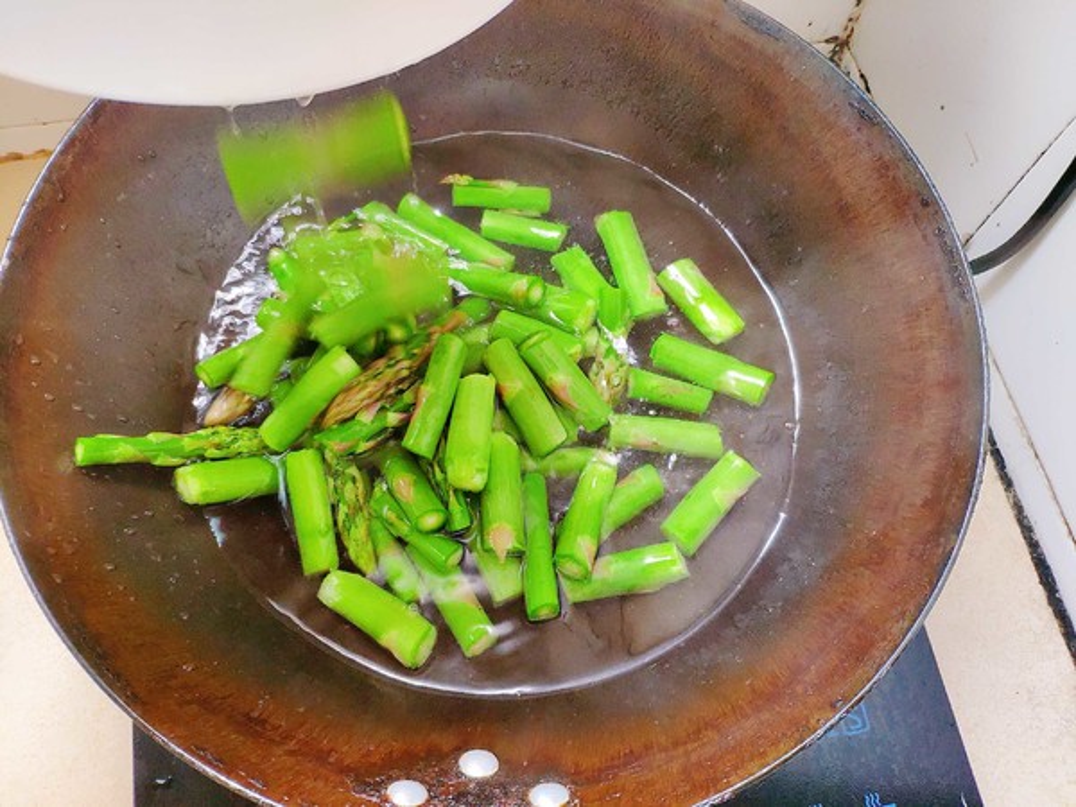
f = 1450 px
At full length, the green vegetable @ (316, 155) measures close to 42 mm.
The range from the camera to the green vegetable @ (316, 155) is 331 mm.
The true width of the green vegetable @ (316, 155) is 18 mm.
